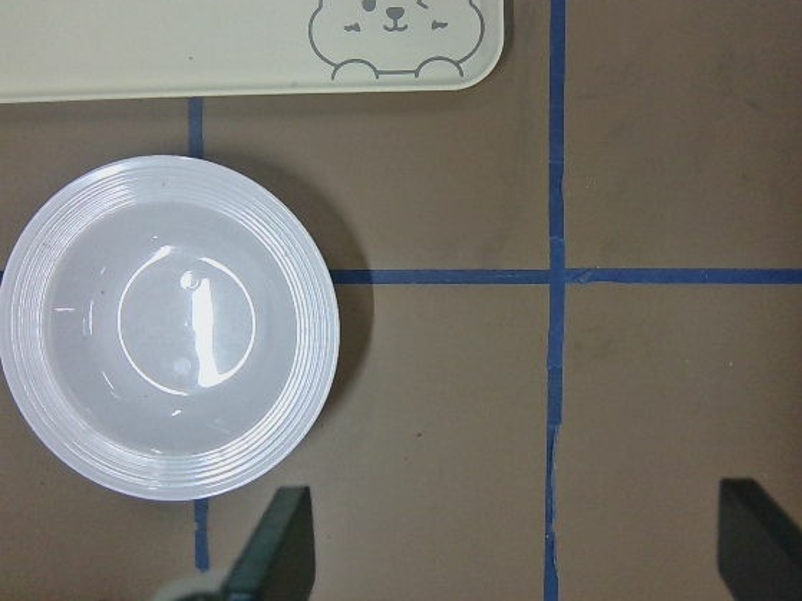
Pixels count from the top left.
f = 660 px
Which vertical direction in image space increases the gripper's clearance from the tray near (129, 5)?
Down
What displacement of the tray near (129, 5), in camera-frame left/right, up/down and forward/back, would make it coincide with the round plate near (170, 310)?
Right 24 mm / down 204 mm / forward 8 mm
